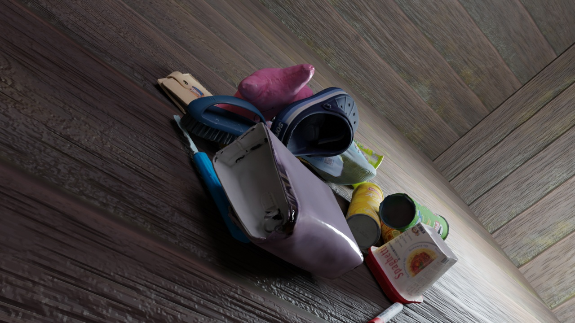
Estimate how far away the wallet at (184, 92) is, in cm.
69.1
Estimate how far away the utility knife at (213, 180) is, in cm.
55.2
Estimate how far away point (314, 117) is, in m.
0.661
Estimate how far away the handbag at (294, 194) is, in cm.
52.2
